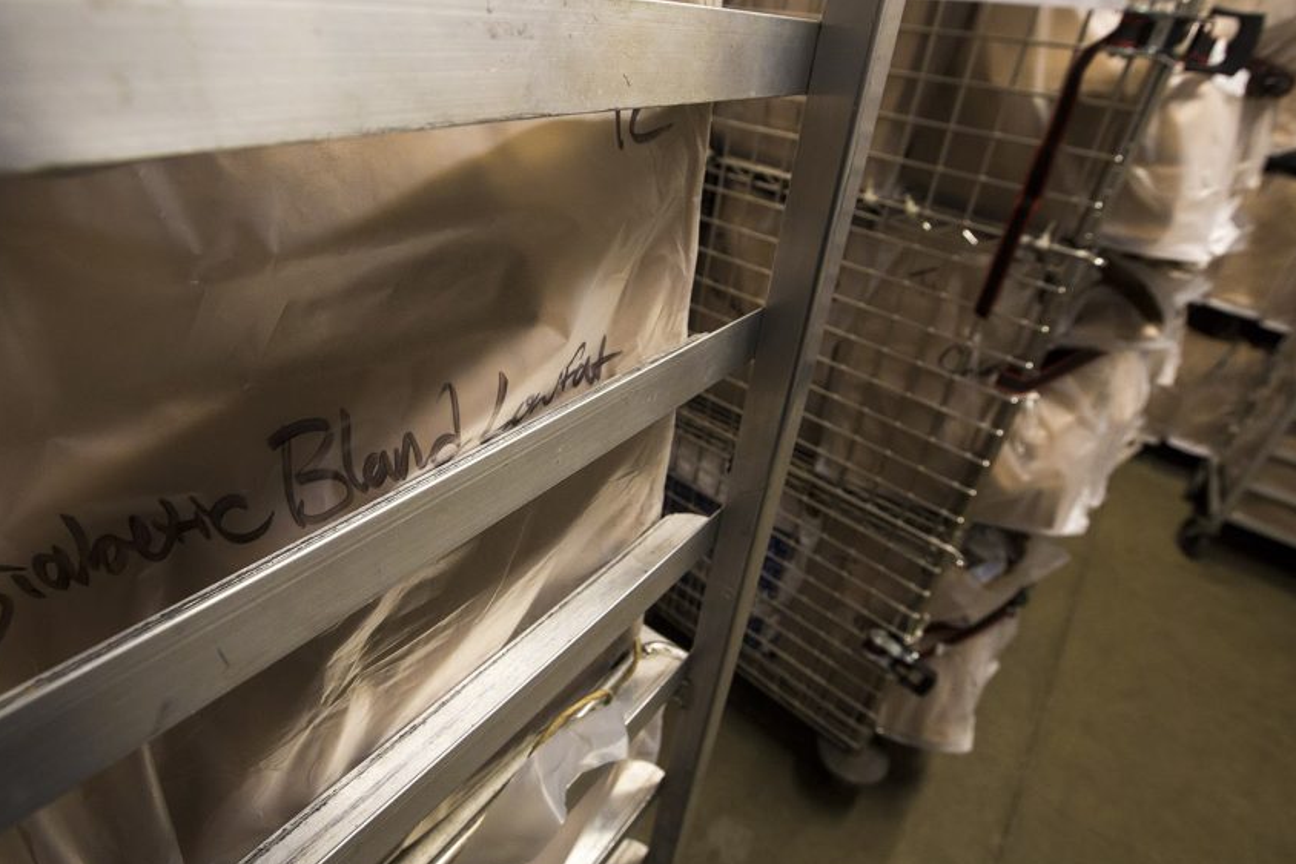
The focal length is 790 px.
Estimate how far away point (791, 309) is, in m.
0.601
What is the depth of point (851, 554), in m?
1.216
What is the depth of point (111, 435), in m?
0.373
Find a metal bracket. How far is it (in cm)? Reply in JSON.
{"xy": [1189, 39], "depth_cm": 83.5}
